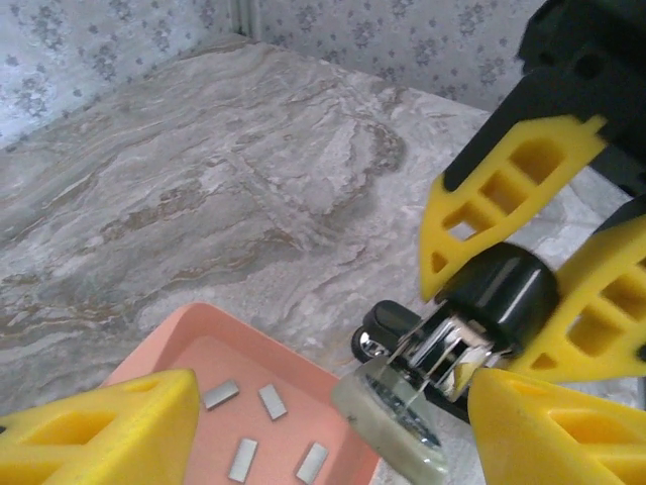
Q: Which way should the gripper drift, left or right, to bump into the shallow salmon-pink rectangular tray at (187,345)?
A: left
Q: Suppose the robot wants the shallow salmon-pink rectangular tray at (187,345) dead centre in its view. Should it rotate the camera right or left?
A: left
